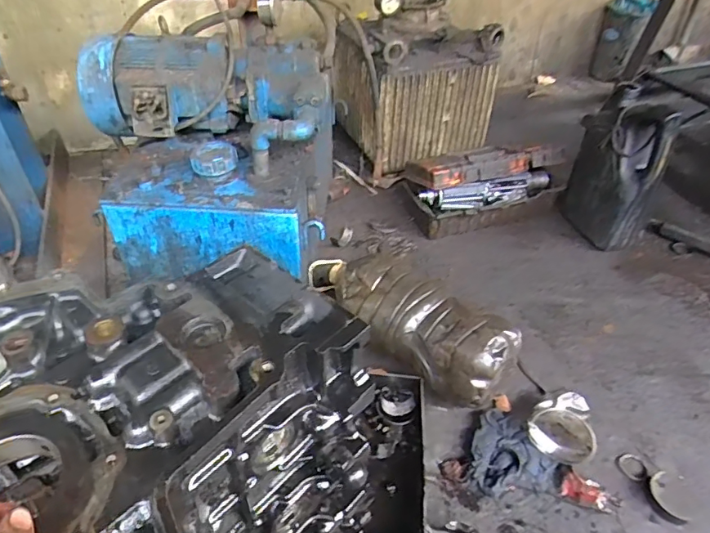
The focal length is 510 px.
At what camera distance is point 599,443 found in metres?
0.886

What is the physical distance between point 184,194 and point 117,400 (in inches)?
22.30

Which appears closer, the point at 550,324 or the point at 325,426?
the point at 325,426

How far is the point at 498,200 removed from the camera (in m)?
1.321

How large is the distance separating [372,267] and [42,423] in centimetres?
66.2

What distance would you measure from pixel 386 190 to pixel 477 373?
778 millimetres

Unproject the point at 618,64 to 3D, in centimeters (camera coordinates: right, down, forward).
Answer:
(101.2, -77.5, 200.2)

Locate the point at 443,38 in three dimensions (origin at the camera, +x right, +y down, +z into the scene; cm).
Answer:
(22.6, -58.7, 131.9)

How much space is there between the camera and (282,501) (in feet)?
1.539

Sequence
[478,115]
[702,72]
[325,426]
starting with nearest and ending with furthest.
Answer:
1. [325,426]
2. [478,115]
3. [702,72]

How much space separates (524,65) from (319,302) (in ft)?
6.322

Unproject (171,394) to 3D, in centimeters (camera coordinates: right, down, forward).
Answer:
(-13.2, 9.2, 35.8)

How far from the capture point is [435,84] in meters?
1.320

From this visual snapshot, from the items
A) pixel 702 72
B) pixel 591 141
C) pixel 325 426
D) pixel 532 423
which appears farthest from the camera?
pixel 702 72

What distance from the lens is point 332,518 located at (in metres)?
0.565

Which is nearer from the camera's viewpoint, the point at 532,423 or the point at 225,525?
the point at 225,525

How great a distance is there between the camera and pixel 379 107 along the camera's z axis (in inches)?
50.94

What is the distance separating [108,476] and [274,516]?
7.65 inches

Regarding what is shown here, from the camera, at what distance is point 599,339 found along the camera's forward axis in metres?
1.056

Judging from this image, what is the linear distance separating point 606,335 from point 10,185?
1.287 m

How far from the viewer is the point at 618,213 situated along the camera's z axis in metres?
1.220

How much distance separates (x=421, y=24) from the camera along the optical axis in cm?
138.2

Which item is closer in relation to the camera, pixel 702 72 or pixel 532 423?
pixel 532 423
